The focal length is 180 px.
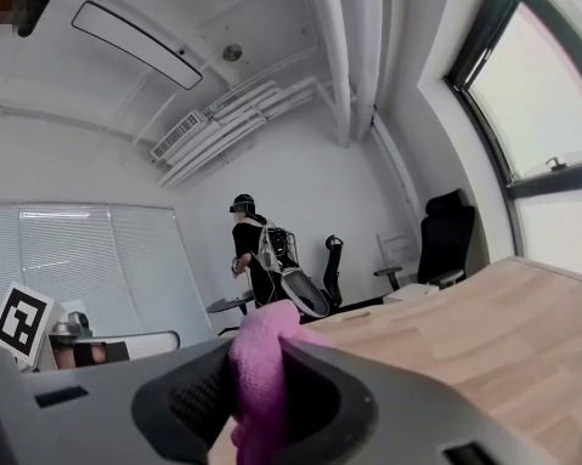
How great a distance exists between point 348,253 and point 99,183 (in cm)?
328.3

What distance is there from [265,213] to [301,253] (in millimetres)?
732

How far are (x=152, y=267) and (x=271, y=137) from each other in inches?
95.93

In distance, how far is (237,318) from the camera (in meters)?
2.658

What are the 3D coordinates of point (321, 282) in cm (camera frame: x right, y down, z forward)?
(39.2, 62.1, 227.9)

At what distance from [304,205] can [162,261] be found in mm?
2086

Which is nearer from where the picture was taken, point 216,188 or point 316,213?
point 316,213

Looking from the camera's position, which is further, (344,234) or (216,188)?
(216,188)

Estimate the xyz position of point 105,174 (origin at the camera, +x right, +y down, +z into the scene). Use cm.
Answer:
(-240.6, -85.4, 165.7)

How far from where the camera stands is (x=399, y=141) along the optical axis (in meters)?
1.684

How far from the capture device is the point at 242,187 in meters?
2.592

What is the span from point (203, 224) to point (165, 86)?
2050 millimetres

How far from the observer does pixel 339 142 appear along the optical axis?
7.162 feet

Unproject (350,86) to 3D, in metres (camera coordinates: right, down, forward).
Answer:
(0.712, -1.620, 1.786)

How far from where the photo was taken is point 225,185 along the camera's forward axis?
2.674 m

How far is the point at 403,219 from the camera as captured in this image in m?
2.028

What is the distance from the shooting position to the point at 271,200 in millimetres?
2471

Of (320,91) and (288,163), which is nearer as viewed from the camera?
(320,91)

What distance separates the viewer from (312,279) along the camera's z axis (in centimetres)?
230.6

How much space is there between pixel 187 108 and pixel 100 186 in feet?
5.194

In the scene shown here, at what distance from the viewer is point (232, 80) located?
1884 mm
